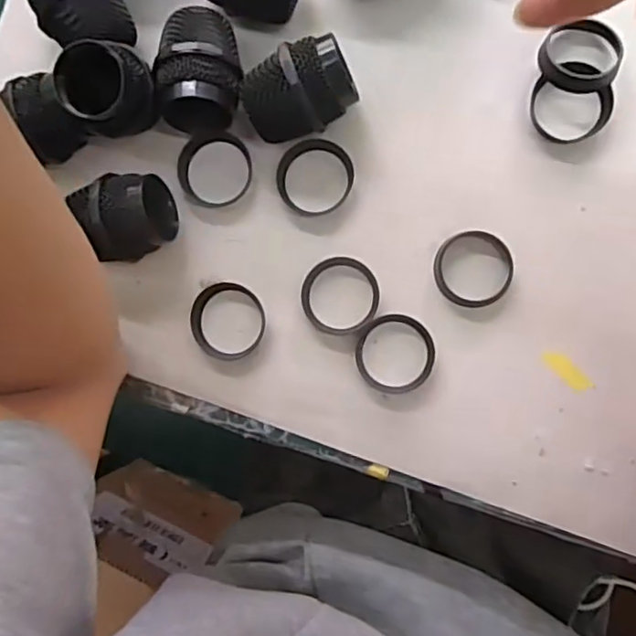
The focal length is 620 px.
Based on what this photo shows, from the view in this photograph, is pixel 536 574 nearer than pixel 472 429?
No

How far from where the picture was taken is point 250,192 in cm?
36.9

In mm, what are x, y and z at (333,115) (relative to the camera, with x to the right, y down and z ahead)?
(8, -112, 346)

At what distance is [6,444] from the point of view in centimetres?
26.9

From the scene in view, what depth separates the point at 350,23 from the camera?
1.217 ft

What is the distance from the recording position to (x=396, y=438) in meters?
0.360

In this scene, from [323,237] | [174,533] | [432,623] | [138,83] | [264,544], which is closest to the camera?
[138,83]

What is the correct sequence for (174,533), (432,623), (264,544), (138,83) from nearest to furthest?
(138,83), (432,623), (264,544), (174,533)

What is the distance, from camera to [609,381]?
348 mm

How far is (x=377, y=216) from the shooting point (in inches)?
14.25

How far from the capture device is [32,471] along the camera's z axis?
26.4cm

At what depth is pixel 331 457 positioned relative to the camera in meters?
0.362

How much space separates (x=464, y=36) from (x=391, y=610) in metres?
0.370

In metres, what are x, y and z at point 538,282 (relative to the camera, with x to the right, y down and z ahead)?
(0.126, -0.020, 0.355)

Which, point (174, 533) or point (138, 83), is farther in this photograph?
point (174, 533)

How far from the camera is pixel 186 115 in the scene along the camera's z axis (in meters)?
0.343

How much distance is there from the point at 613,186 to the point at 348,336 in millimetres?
172

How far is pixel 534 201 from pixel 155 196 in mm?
213

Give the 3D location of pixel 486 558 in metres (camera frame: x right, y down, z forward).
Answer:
(0.130, 0.186, 0.480)

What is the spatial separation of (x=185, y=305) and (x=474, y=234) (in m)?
0.173

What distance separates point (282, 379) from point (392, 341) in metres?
0.068

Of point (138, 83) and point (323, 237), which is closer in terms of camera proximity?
point (138, 83)

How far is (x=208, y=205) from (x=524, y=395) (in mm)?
214
